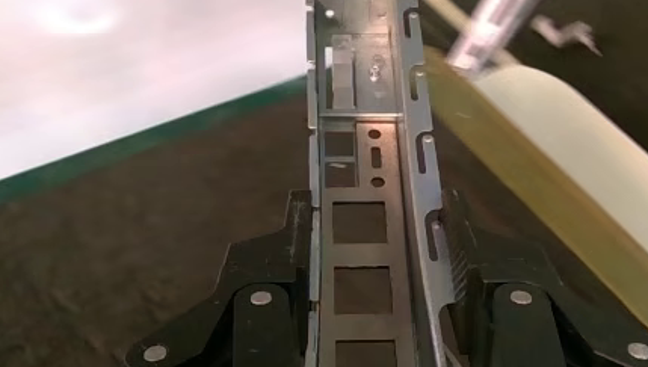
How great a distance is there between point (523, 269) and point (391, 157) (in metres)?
0.060

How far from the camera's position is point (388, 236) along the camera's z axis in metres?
0.166

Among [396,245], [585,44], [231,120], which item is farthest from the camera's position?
[585,44]

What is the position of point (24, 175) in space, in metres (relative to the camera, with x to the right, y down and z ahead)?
(-0.132, -0.003, 0.293)

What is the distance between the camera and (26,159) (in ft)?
1.019

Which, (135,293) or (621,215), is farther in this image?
(621,215)

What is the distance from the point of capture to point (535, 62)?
1.090m

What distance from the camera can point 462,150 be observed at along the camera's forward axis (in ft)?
1.145

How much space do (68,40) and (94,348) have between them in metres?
0.203

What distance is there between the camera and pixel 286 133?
0.338 meters

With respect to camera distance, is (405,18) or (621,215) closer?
(405,18)

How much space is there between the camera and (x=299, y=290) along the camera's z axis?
13.0 cm

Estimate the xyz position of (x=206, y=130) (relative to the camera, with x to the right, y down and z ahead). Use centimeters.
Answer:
(-5.8, -2.6, 32.7)

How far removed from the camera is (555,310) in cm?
11.8

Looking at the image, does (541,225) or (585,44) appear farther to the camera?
(585,44)

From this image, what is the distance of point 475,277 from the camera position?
129mm

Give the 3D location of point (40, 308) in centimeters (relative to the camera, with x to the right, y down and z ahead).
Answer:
(-10.7, 4.8, 24.9)

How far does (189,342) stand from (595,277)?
0.854 ft

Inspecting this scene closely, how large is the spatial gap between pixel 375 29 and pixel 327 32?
15 mm

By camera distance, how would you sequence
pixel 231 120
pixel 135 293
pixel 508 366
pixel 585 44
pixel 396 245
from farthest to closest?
pixel 585 44 → pixel 231 120 → pixel 135 293 → pixel 396 245 → pixel 508 366

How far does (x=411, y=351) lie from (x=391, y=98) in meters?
0.074

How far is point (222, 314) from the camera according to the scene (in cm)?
11.8

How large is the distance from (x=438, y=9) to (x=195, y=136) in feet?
2.581
